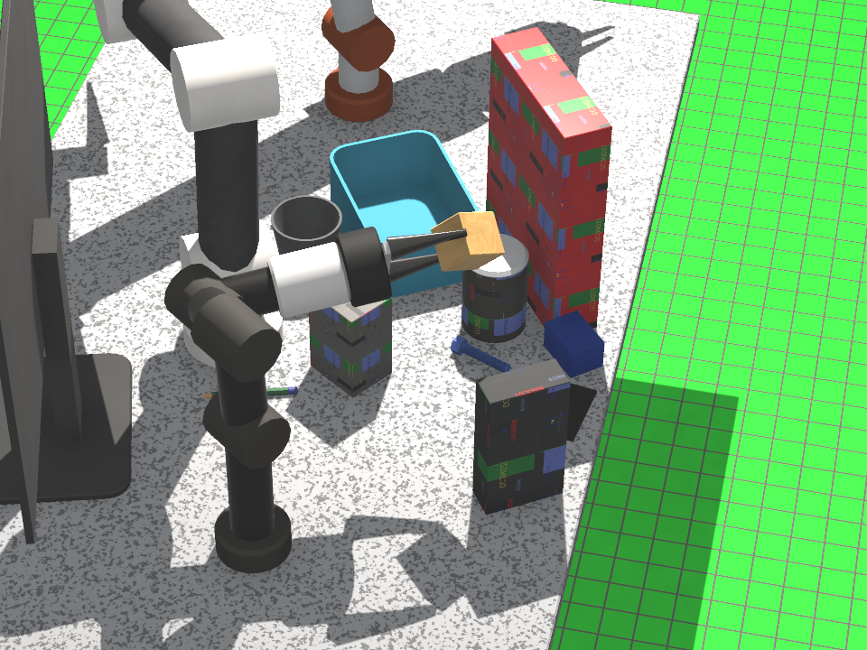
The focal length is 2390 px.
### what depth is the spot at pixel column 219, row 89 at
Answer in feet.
about 7.9 ft

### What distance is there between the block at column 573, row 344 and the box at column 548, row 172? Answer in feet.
about 0.7 ft

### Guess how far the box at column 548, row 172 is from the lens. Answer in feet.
about 8.6 ft

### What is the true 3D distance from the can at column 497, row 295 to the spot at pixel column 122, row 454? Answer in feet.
about 1.5 ft

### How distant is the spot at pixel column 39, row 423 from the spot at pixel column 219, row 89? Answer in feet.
about 1.3 ft

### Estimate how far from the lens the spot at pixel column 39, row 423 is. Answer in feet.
about 7.9 ft

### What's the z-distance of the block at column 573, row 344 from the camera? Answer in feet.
about 8.8 ft

